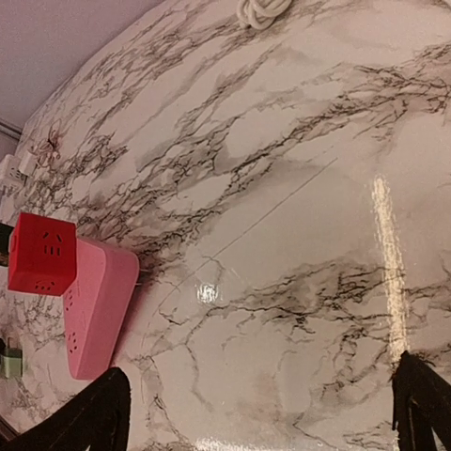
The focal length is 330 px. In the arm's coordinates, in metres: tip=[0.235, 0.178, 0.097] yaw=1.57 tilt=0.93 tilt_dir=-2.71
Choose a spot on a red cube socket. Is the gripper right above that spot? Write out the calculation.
Red cube socket: at (42, 262)
Where the gripper would land: (338, 363)
Offset right in the picture ≈ -0.226 m
Offset up in the picture ≈ 0.071 m
Picture right, in the arm's axes = (cos(yaw), sin(yaw)) = (cos(1.57), sin(1.57)) = (0.001, 1.000)
Picture up, in the arm's axes = (-sin(yaw), cos(yaw)) = (-1.000, 0.001)
Move = offset right × picture right + offset up × picture up = -0.226 × (0.001, 1.000) + 0.071 × (-1.000, 0.001) = (-0.071, -0.226) m
Target = tip + move = (0.235, 0.178) + (-0.071, -0.226) = (0.164, -0.048) m
Length of the move = √((-0.071)² + (-0.226)²) = 0.237 m
Lined up (within 0.02 m)? 0.237 ≥ 0.02, so no
